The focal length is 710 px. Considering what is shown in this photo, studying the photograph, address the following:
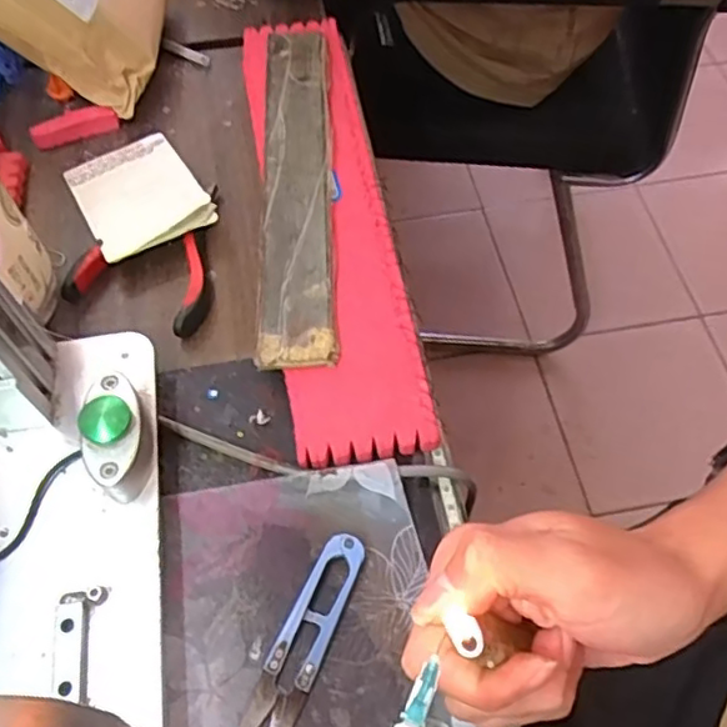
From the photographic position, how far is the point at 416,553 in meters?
0.342

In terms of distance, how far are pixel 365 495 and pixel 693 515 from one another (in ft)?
0.494

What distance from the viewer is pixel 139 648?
0.984 feet

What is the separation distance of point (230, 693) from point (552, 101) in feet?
2.299

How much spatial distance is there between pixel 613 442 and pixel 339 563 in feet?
2.856

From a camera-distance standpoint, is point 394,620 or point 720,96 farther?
point 720,96

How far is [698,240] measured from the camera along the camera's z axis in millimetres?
1263

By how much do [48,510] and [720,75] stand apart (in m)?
1.538

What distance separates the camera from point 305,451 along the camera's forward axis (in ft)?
1.171

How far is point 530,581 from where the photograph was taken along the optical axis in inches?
8.54

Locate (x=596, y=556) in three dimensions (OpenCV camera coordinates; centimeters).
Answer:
(7.3, 6.0, 22.1)

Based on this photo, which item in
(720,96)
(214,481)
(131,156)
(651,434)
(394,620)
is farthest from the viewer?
(720,96)

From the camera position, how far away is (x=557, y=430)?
111.3cm

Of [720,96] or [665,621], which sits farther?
[720,96]

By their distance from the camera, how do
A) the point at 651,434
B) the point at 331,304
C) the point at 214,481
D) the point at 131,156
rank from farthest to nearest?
the point at 651,434
the point at 131,156
the point at 331,304
the point at 214,481

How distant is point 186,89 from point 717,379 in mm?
986

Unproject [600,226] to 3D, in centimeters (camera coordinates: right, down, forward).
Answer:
(40.5, -23.4, 122.2)

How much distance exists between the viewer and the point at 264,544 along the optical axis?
34.4 centimetres

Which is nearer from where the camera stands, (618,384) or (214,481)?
(214,481)

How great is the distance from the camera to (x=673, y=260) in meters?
1.238

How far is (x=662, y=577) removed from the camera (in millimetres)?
226

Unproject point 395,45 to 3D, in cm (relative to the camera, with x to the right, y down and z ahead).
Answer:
(3.1, -31.1, 69.6)

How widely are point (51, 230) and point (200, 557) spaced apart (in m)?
0.236
